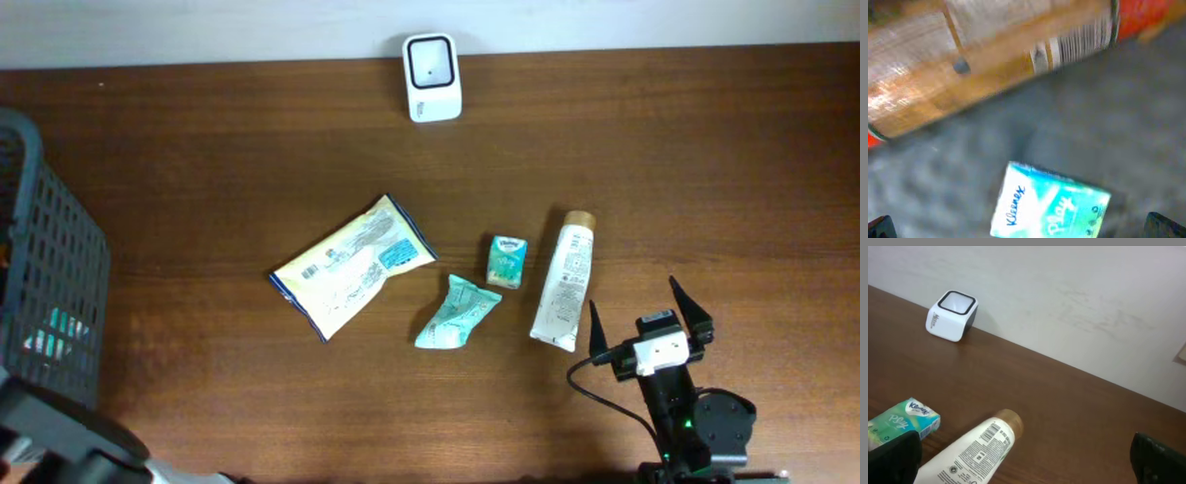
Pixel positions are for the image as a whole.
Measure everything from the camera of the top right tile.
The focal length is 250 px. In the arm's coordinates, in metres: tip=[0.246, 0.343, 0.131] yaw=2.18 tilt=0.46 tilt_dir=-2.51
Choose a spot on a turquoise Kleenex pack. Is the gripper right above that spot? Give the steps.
Turquoise Kleenex pack: at (1050, 212)
Spot straight below the gripper: (1021, 184)
Error right in the image ≈ 0.023 m
Error up in the image ≈ -0.022 m
Image right, in the arm's axes = (cos(yaw), sin(yaw)) = (cos(2.18), sin(2.18)) = (-0.572, 0.820)
Image up, in the arm's axes = (-sin(yaw), cos(yaw)) = (-0.820, -0.572)
Move = error right × image right + error up × image up = 0.023 × (-0.572, 0.820) + (-0.022) × (-0.820, -0.572) = (0.005, 0.031) m
Target = tip + move = (0.246, 0.343) + (0.005, 0.031) = (0.251, 0.374) m
Distance to move = √(0.005² + 0.031²) = 0.031 m
Lined up (within 0.02 m)? 0.031 ≥ 0.02, so no
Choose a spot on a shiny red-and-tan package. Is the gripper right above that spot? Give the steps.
Shiny red-and-tan package: at (966, 53)
Spot straight below the gripper: (1021, 184)
Error right in the image ≈ -0.034 m
Error up in the image ≈ 0.086 m
Image right, in the arm's axes = (cos(yaw), sin(yaw)) = (cos(2.18), sin(2.18)) = (-0.572, 0.820)
Image up, in the arm's axes = (-sin(yaw), cos(yaw)) = (-0.820, -0.572)
Move = error right × image right + error up × image up = -0.034 × (-0.572, 0.820) + 0.086 × (-0.820, -0.572) = (-0.051, -0.077) m
Target = tip + move = (0.246, 0.343) + (-0.051, -0.077) = (0.195, 0.266) m
Distance to move = √((-0.051)² + (-0.077)²) = 0.092 m
Lined up (within 0.02 m)? 0.092 ≥ 0.02, so no
